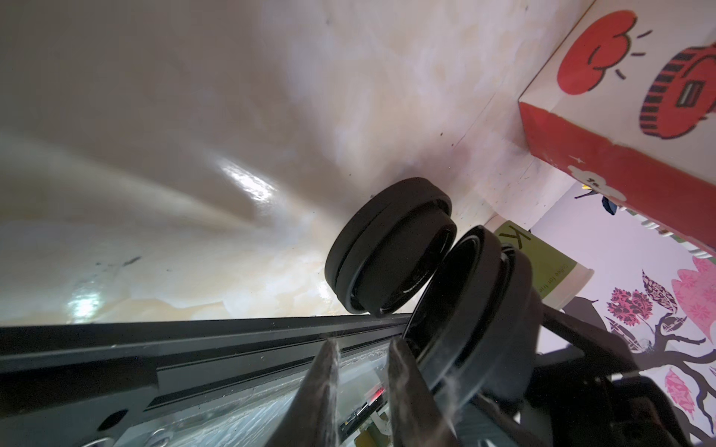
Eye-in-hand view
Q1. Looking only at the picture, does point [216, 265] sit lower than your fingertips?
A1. No.

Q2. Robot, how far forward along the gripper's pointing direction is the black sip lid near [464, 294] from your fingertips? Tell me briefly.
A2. The black sip lid near [464, 294]: 0.9 centimeters.

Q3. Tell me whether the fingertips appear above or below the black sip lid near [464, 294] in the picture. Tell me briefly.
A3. In the picture, the fingertips are below the black sip lid near [464, 294].

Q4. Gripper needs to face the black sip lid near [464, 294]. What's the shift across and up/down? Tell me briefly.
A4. Just 3.9 centimeters right and 2.0 centimeters up.

